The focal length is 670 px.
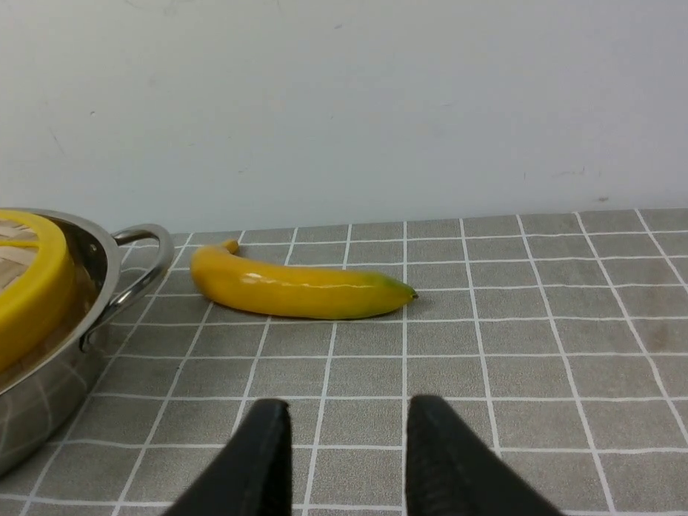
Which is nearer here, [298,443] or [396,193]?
[298,443]

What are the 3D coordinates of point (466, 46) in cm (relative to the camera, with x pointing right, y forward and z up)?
(9.1, 51.1, 15.9)

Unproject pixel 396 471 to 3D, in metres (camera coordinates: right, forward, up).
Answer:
(0.027, 0.339, -0.108)

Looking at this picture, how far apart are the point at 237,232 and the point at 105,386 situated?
21.7cm

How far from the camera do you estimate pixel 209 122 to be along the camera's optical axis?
0.552 m

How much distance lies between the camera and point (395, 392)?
0.391 metres

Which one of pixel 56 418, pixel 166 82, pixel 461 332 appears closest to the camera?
pixel 56 418

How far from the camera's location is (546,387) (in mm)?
383

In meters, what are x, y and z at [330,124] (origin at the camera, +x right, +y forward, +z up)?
(-0.011, 0.548, 0.109)

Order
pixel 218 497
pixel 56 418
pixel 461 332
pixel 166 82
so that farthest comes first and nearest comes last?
pixel 166 82 > pixel 461 332 > pixel 56 418 > pixel 218 497

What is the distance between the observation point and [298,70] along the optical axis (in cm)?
52.7

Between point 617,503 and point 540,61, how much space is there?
0.330m

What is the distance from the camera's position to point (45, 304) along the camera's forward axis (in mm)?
351

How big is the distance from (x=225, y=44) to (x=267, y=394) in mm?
278

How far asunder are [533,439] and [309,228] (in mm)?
299

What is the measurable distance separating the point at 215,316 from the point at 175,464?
0.461 feet

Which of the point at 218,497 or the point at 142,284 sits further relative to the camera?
the point at 142,284

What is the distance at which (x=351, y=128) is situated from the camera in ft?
1.801

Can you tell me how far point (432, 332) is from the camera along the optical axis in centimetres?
44.0

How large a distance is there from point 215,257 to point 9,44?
241 mm

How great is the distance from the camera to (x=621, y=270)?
0.483 m

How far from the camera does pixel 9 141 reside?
0.569 metres
